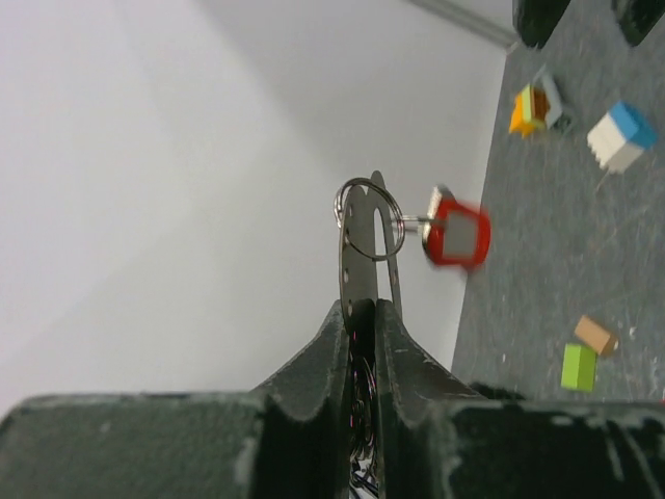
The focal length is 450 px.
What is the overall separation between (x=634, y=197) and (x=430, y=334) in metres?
0.433

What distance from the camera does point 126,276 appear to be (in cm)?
72.6

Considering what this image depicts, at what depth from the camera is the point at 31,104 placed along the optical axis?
72.2 centimetres

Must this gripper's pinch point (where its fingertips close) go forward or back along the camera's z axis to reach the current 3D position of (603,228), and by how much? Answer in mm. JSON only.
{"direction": "forward", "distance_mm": 394}

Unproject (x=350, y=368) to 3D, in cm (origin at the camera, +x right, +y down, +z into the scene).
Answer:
(0.4, 2.5, 9.6)

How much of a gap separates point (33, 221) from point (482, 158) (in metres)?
0.791

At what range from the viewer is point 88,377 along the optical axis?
69.7cm

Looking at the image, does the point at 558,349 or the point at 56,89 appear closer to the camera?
the point at 558,349

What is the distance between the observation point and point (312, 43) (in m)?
0.841

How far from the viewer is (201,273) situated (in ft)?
2.476

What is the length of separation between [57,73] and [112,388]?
19.49 inches

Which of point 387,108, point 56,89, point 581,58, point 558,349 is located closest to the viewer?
point 558,349

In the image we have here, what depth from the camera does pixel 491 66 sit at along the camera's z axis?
929mm

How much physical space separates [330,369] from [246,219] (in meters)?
0.713

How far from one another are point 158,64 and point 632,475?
0.867 metres

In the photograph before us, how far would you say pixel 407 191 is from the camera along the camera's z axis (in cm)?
86.0

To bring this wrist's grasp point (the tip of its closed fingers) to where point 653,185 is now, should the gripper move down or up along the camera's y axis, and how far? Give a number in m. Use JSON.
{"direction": "up", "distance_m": 0.093}

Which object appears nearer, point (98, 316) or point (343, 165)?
point (98, 316)

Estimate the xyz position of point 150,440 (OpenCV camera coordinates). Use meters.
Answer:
(-0.013, 0.014, 0.033)

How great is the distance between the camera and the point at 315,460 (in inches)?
1.96

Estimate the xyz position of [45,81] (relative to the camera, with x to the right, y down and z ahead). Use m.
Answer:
(-0.442, -0.260, 0.729)

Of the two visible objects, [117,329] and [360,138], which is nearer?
[117,329]

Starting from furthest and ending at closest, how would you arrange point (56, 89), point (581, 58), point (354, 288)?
point (56, 89)
point (581, 58)
point (354, 288)

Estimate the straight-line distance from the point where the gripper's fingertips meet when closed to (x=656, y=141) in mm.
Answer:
532

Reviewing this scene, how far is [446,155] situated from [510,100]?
0.539 ft

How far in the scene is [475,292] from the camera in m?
0.798

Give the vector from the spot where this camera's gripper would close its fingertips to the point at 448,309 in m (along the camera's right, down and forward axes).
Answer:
(0.213, 0.095, 0.698)
